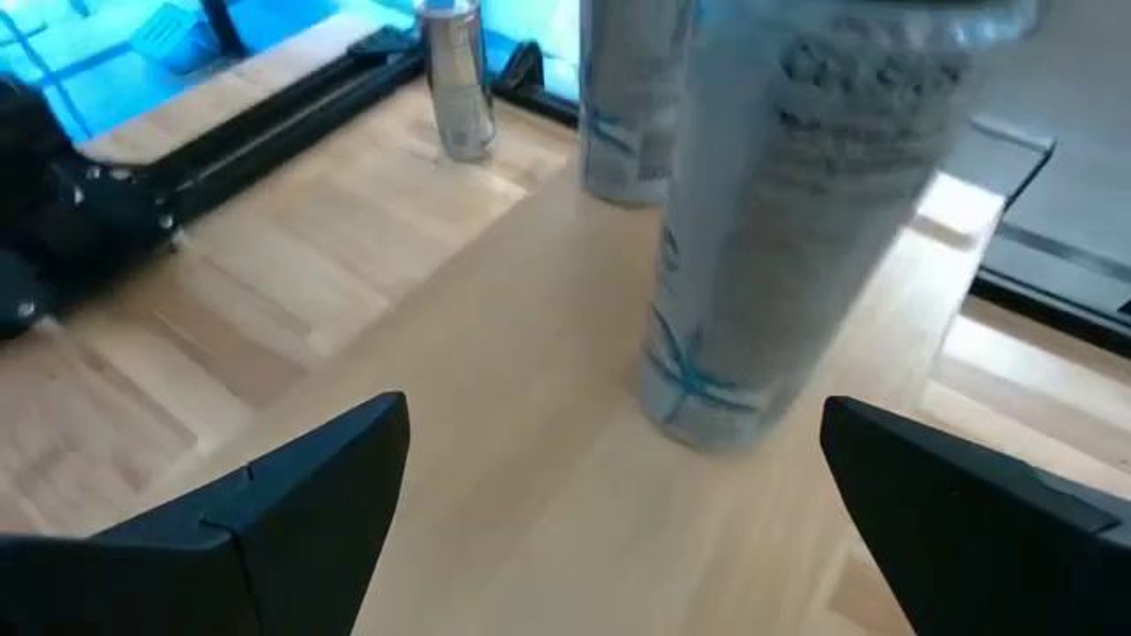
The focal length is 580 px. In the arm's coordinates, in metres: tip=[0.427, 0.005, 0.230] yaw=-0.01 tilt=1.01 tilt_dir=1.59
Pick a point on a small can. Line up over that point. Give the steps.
Small can: pixel (449, 36)
Spot straight below the gripper: (622, 553)
Offset right in the picture ≈ -0.117 m
Offset up in the picture ≈ 0.396 m
Picture right, in the arm's axes = (cos(yaw), sin(yaw)) = (cos(-0.01), sin(-0.01)) = (1.000, -0.010)
Picture up, in the arm's axes = (-sin(yaw), cos(yaw)) = (0.010, 1.000)
Move = offset right × picture right + offset up × picture up = -0.117 × (1.000, -0.010) + 0.396 × (0.010, 1.000) = (-0.113, 0.397) m
New position = tip + move = (0.427, 0.005) + (-0.113, 0.397) = (0.314, 0.402) m
Distance to move = √((-0.113)² + 0.397²) = 0.413 m
Lined up before the move (within 0.02 m)? 0.413 ≥ 0.02, so no
